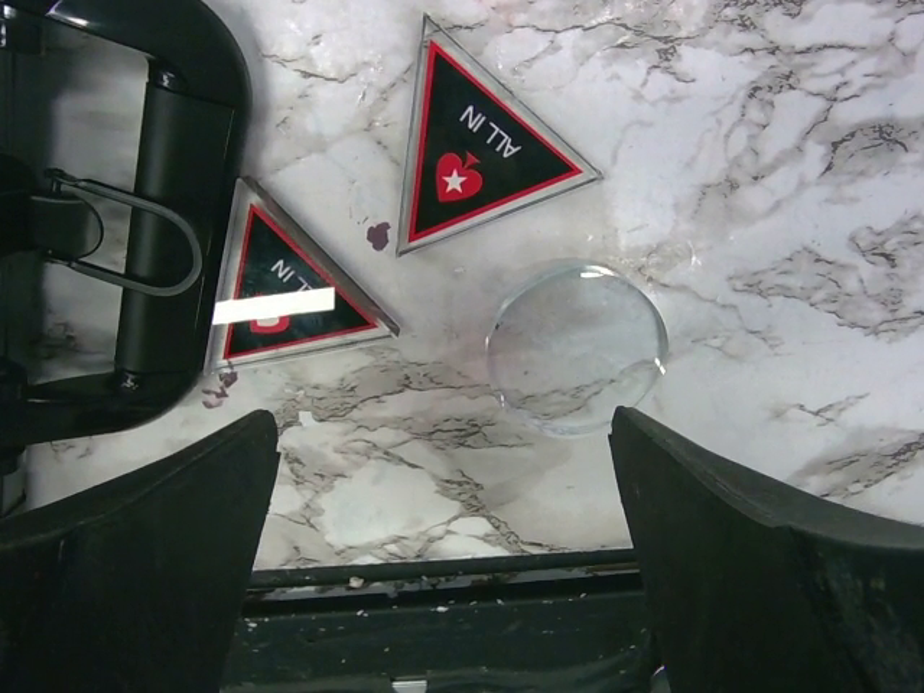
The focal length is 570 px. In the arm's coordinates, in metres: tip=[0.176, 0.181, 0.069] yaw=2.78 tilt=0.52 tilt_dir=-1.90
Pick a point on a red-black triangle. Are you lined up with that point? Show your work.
Red-black triangle: at (469, 129)
Going straight down, the gripper lands at: (454, 349)
Error right in the image ≈ 0.007 m
Error up in the image ≈ 0.073 m
Image right, in the arm's axes = (cos(yaw), sin(yaw)) = (cos(2.78), sin(2.78)) = (-0.935, 0.354)
Image up, in the arm's axes = (-sin(yaw), cos(yaw)) = (-0.354, -0.935)
Move = error right × image right + error up × image up = 0.007 × (-0.935, 0.354) + 0.073 × (-0.354, -0.935) = (-0.032, -0.066) m
Target = tip + move = (0.176, 0.181) + (-0.032, -0.066) = (0.144, 0.115) m
Distance to move = √((-0.032)² + (-0.066)²) = 0.073 m
Lined up (within 0.02 m)? 0.073 ≥ 0.02, so no
